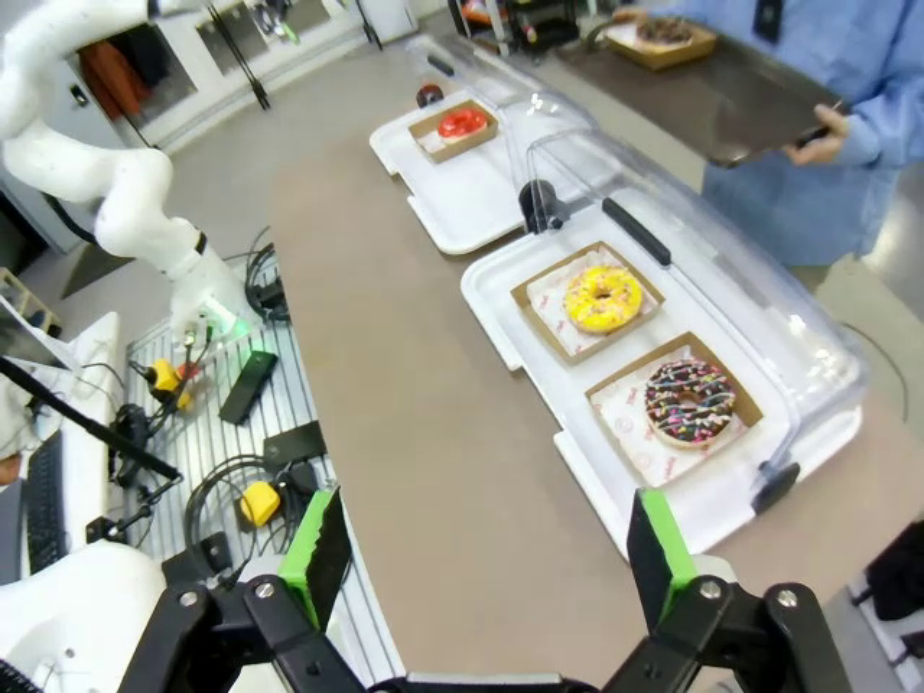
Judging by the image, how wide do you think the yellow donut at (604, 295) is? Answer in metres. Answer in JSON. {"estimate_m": 0.094}
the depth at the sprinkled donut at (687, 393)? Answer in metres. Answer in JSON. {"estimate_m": 0.497}
